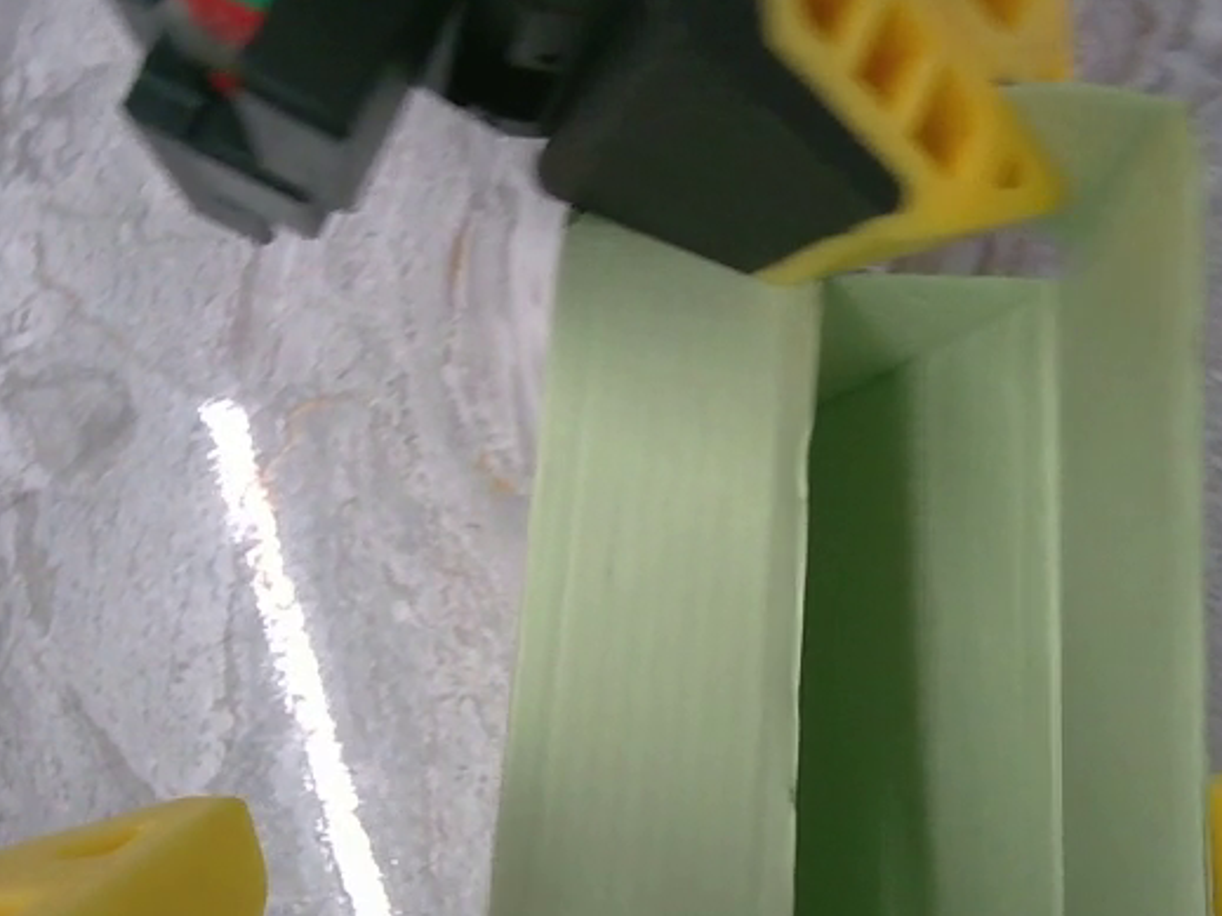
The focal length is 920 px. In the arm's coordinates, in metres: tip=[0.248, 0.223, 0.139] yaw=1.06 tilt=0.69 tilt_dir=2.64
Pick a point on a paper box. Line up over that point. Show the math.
Paper box: pixel (651, 691)
Where the gripper would land: (710, 811)
Offset right in the image ≈ -0.007 m
Offset up in the image ≈ 0.014 m
Image right, in the arm's axes = (cos(yaw), sin(yaw)) = (cos(1.06), sin(1.06)) = (0.489, 0.872)
Image up, in the arm's axes = (-sin(yaw), cos(yaw)) = (-0.872, 0.489)
Move = offset right × image right + offset up × image up = -0.007 × (0.489, 0.872) + 0.014 × (-0.872, 0.489) = (-0.016, 0.001) m
Target = tip + move = (0.248, 0.223) + (-0.016, 0.001) = (0.232, 0.224) m
Length of the move = √((-0.016)² + 0.001²) = 0.016 m
Lined up to begin with (within 0.02 m)? 0.016 < 0.02, so yes
